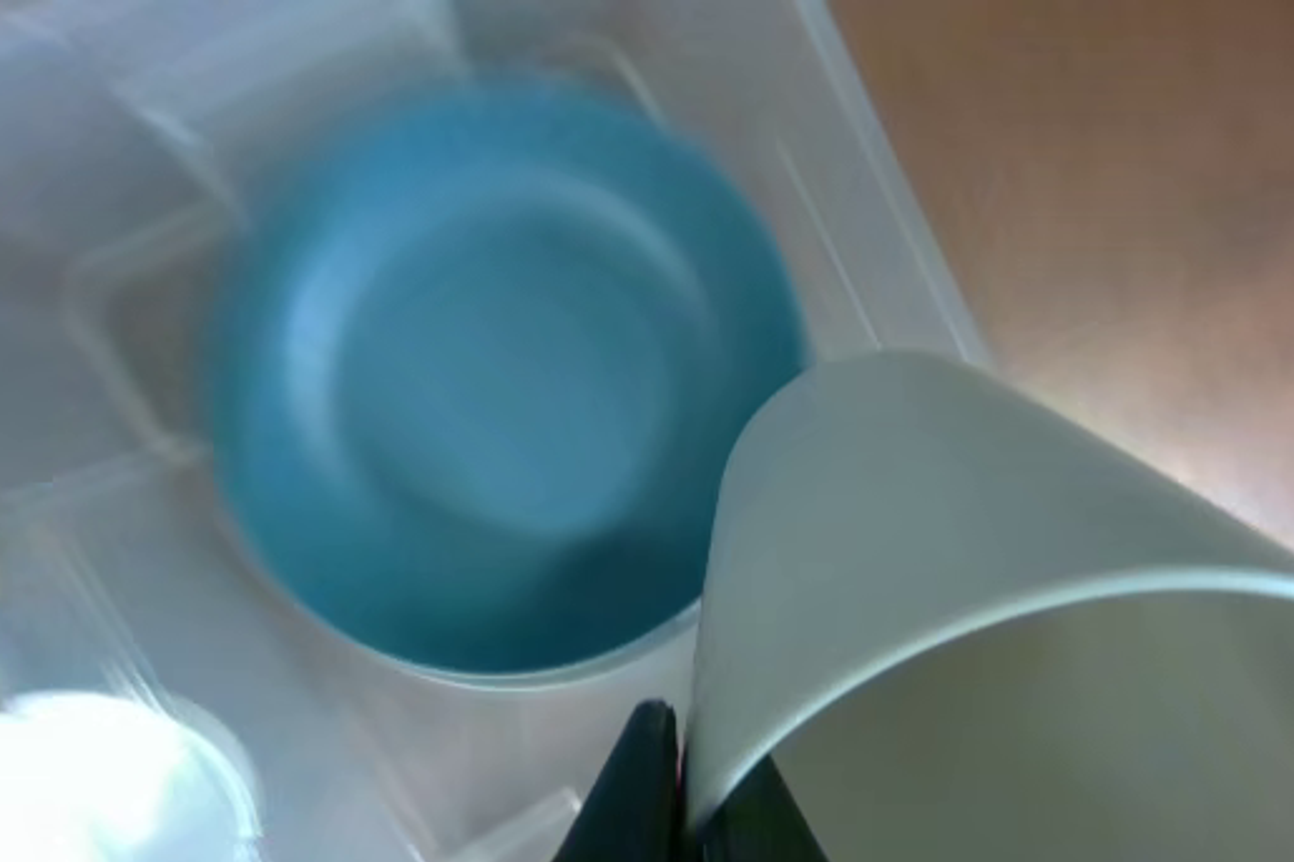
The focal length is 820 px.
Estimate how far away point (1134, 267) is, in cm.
41.1
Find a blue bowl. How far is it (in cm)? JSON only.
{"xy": [508, 330], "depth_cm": 32.1}
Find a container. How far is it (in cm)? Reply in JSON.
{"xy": [101, 116], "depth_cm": 31.1}
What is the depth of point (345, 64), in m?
0.33
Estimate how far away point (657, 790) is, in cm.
7.1
